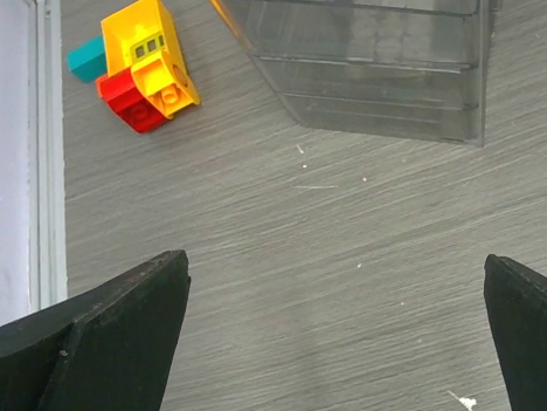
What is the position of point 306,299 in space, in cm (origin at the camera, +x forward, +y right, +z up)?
(40.5, 2.8, -7.5)

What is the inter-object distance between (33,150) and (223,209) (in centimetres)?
26.4

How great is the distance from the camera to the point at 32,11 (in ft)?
2.226

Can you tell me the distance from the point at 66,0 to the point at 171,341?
599 mm

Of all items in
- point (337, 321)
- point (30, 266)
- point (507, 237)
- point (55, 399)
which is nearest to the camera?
point (55, 399)

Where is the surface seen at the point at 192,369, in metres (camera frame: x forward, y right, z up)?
(0.423, -0.064, -0.133)

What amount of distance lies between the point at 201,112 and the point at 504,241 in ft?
0.993

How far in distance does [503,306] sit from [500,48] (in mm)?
353

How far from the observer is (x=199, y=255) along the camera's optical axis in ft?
1.490

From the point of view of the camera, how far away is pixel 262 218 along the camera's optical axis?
0.443 meters

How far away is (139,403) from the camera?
4.73 inches

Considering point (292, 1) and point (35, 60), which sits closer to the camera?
point (292, 1)

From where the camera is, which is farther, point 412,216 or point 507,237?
point 412,216

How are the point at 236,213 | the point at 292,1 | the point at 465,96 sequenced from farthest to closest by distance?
the point at 236,213, the point at 465,96, the point at 292,1

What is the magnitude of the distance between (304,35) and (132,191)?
0.257 m

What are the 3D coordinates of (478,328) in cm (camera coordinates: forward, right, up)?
(35.0, 14.9, -8.9)

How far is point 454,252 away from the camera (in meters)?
0.373

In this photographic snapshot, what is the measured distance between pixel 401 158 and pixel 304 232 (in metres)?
0.102

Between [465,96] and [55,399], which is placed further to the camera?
[465,96]

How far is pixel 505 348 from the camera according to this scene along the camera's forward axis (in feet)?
0.409

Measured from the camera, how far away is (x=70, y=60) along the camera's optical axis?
55.4 cm

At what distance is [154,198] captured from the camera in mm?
491

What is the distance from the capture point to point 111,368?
0.106 m
